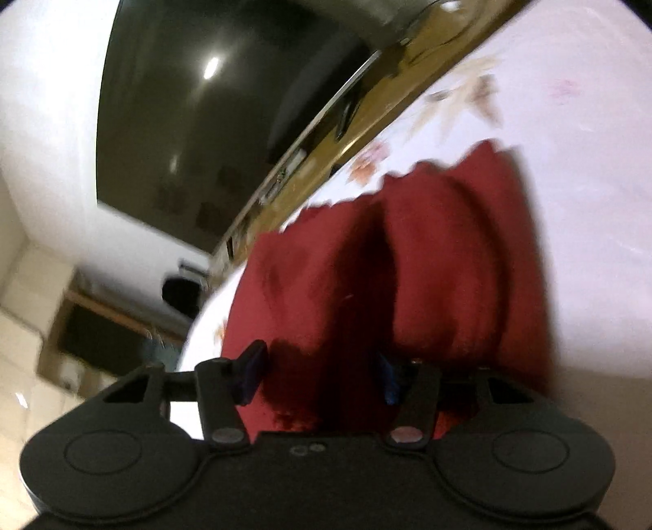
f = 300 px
Where along the depth axis is the spot at (267, 191), counting from the camera? Use centimetres. Just the number. 102.7
am i right that the spot at (122, 268) is further from camera than the spot at (295, 170)
Return a boolean. true
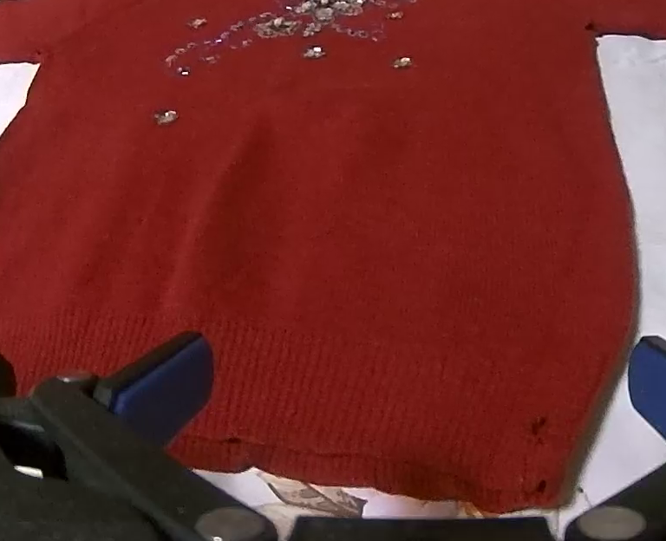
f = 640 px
Where along the depth axis is the spot at (104, 483), counting from the camera? Use centimetres. Just the number. 7.3
am i right that the spot at (336, 260) is further from camera than the spot at (617, 51)
Return a boolean. false
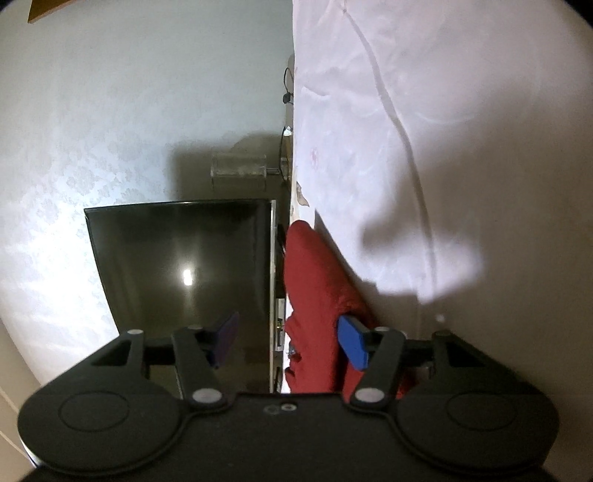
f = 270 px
Where along the depth axis is the spot at (407, 99), counting from the camera? Use centimetres. Just the number. 9.6
am i right that the spot at (160, 178) is further from camera than the spot at (426, 230)
Return a boolean. true
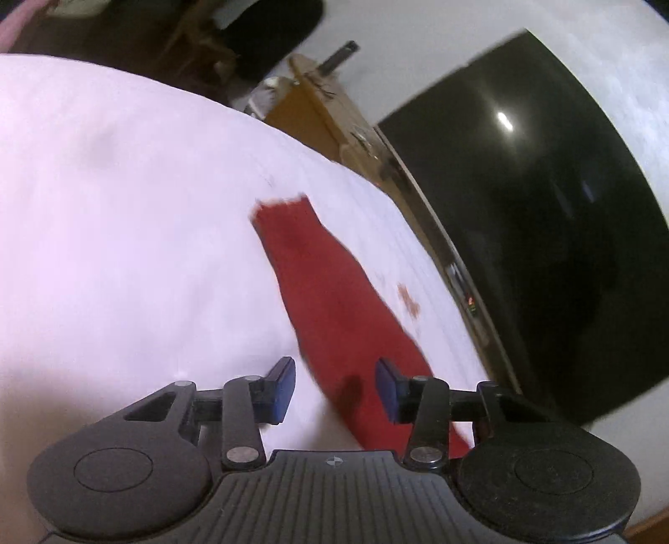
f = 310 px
Where along the depth axis is the spot at (575, 377), counting from the camera? Use centimetres. Just the number. 68.3
am i right that the spot at (191, 492) is further from camera than the spot at (273, 42)
Return a boolean. false
